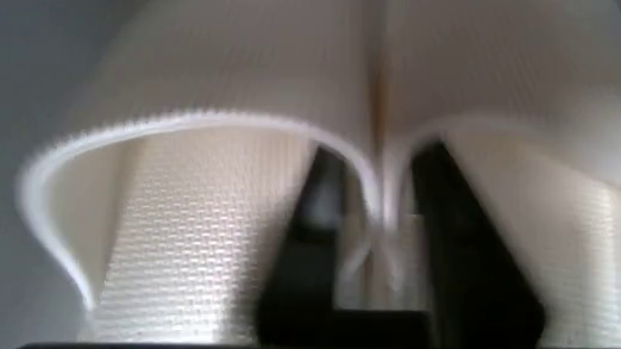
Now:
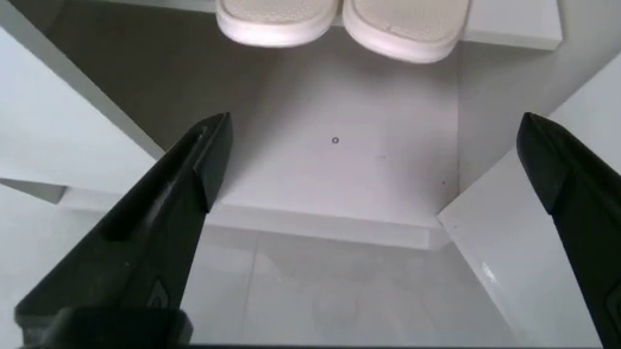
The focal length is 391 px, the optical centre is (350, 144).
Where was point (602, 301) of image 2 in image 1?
on the gripper
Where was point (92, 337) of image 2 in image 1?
on the gripper
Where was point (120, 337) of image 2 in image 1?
on the gripper
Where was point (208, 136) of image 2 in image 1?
on the gripper
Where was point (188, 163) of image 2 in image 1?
on the gripper
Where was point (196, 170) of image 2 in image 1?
on the gripper
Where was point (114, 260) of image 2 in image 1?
on the gripper
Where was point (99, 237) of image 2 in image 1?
on the gripper
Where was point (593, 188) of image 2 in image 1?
on the gripper
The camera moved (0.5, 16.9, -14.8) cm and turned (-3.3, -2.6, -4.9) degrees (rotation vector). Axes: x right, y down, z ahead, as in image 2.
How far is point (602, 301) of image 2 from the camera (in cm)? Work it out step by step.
In image 1: it moves with the camera, so can't triangulate
Depth by eye ~ 8.6 cm
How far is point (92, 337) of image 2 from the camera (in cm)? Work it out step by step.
In image 1: it moves with the camera, so can't triangulate
Depth by eye ~ 5.7 cm
